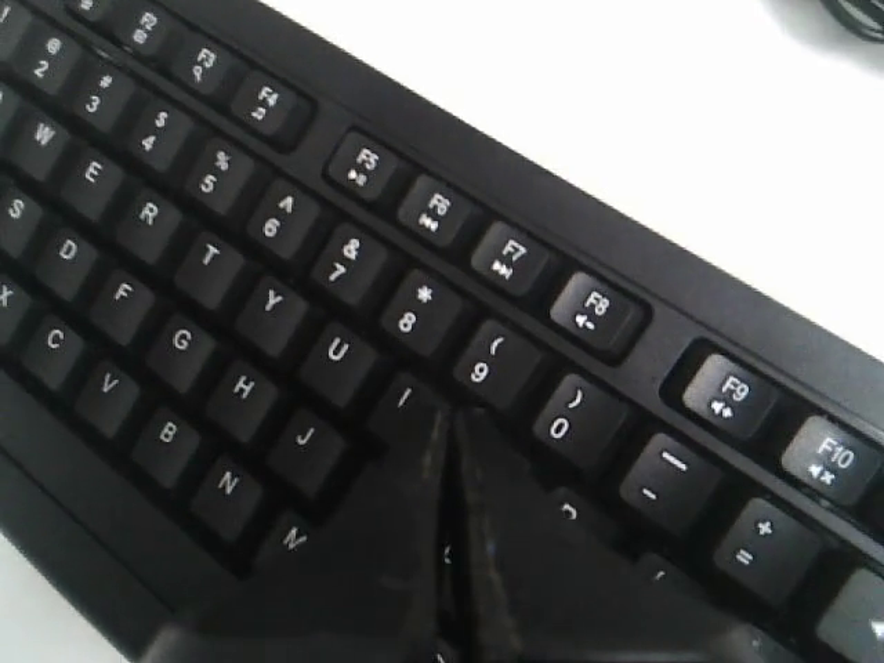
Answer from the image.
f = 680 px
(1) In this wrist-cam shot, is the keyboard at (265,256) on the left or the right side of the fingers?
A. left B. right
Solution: A
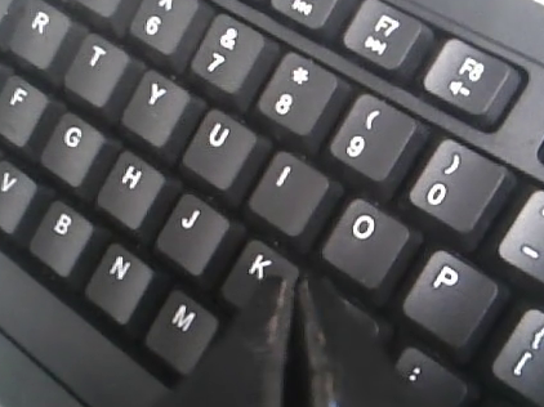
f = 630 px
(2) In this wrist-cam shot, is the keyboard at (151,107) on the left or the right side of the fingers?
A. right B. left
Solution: B
